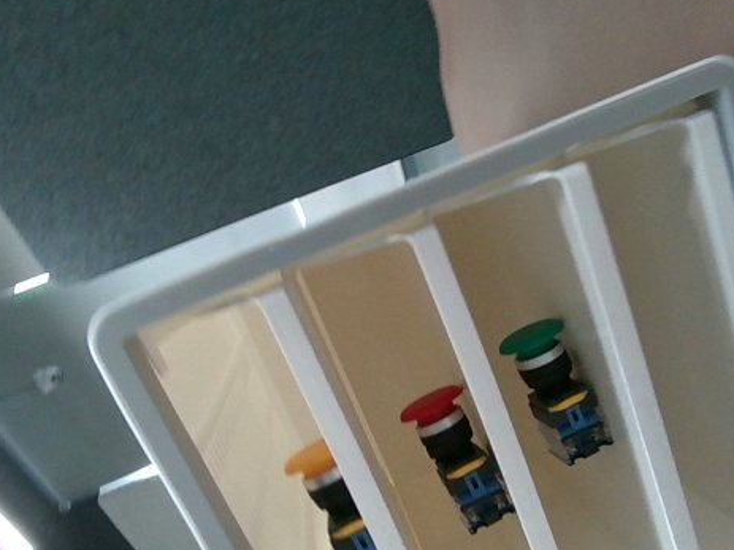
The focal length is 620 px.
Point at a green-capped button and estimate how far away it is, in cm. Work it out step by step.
Pixel: (533, 339)
Opposite edges: (502, 353), (564, 327)
Apparent size = √((564 − 502)² + (353 − 327)²) = 67 px
Actual size ≈ 3.6 cm
Distance = focal length × actual size / apparent size = 620 × 3.6 / 67 = 33.3 cm
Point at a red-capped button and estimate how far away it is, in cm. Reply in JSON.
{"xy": [430, 408], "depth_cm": 33.7}
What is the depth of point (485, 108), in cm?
56.7
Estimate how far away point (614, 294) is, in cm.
26.7
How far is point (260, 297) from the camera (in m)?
0.242
